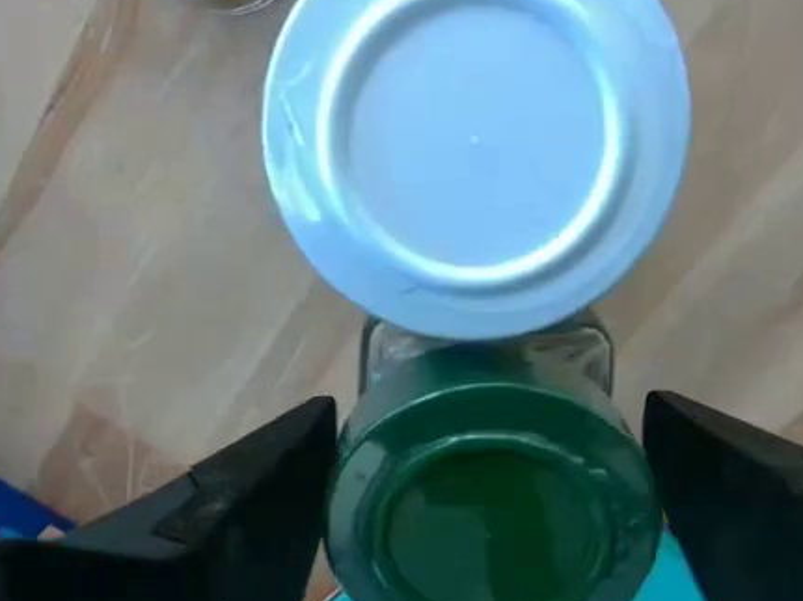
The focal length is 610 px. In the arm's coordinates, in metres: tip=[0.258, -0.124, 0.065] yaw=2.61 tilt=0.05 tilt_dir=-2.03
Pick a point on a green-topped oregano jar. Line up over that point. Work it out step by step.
Green-topped oregano jar: at (492, 512)
Where the gripper would land: (484, 416)
Offset right in the image ≈ -0.002 m
Offset up in the image ≈ 0.003 m
Image right, in the arm's axes = (cos(yaw), sin(yaw)) = (cos(2.61), sin(2.61)) = (-0.862, 0.507)
Image up, in the arm's axes = (-sin(yaw), cos(yaw)) = (-0.507, -0.862)
Move = offset right × image right + offset up × image up = -0.002 × (-0.862, 0.507) + 0.003 × (-0.507, -0.862) = (0.000, -0.004) m
New position = tip + move = (0.258, -0.124) + (0.000, -0.004) = (0.258, -0.128) m
Length of the move = √(0.000² + (-0.004)²) = 0.004 m
Lined up to begin with (within 0.02 m)? 0.004 < 0.02, so yes
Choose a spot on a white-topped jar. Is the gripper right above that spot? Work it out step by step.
White-topped jar: at (477, 149)
Where the gripper would land: (484, 416)
Offset right in the image ≈ -0.004 m
Offset up in the image ≈ 0.049 m
Image right, in the arm's axes = (cos(yaw), sin(yaw)) = (cos(2.61), sin(2.61)) = (-0.862, 0.507)
Image up, in the arm's axes = (-sin(yaw), cos(yaw)) = (-0.507, -0.862)
Move = offset right × image right + offset up × image up = -0.004 × (-0.862, 0.507) + 0.049 × (-0.507, -0.862) = (-0.021, -0.044) m
New position = tip + move = (0.258, -0.124) + (-0.021, -0.044) = (0.237, -0.168) m
Length of the move = √((-0.021)² + (-0.044)²) = 0.049 m
Lined up (within 0.02 m)? 0.049 ≥ 0.02, so no
